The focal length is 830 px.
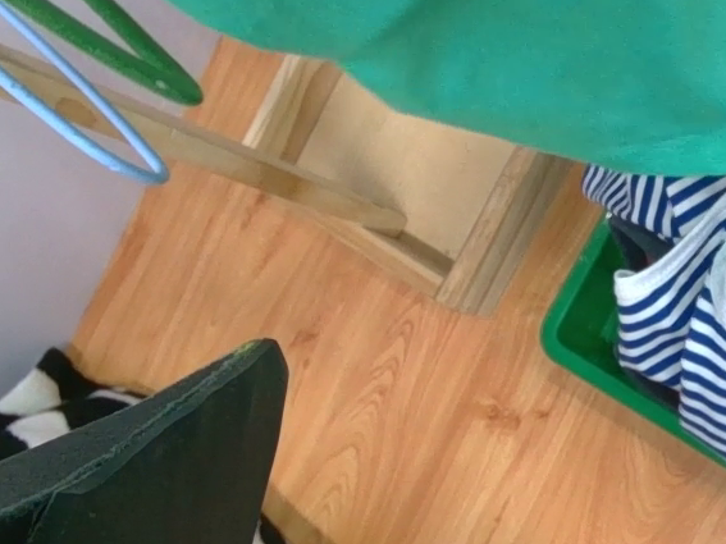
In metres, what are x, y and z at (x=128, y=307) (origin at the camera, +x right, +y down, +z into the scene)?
(-0.204, 0.032, 0.796)

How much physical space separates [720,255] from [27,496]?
30.9 cm

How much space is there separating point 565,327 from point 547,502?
128mm

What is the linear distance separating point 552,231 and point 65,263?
450mm

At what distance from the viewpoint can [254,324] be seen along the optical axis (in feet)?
2.320

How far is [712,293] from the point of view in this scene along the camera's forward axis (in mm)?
335

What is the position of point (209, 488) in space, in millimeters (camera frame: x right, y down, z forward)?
(-20, 30, 120)

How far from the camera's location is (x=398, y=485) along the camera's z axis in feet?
1.971

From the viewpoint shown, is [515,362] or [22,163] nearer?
[515,362]

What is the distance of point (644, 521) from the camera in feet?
1.619

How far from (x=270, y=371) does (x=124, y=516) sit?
0.174 feet

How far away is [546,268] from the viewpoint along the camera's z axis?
0.561m

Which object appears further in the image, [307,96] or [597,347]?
[307,96]

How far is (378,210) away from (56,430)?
0.290m

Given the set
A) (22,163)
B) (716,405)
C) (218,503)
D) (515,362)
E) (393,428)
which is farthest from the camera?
(22,163)

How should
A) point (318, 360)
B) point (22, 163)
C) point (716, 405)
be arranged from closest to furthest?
1. point (716, 405)
2. point (318, 360)
3. point (22, 163)

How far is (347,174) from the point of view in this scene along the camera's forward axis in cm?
66.8

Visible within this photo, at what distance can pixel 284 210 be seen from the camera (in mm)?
708

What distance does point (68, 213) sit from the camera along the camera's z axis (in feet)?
2.532

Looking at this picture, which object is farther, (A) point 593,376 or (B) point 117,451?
(A) point 593,376

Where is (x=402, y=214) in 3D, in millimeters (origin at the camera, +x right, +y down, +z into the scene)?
(32, -43, 631)

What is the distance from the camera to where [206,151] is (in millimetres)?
477

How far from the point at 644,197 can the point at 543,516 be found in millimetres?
258
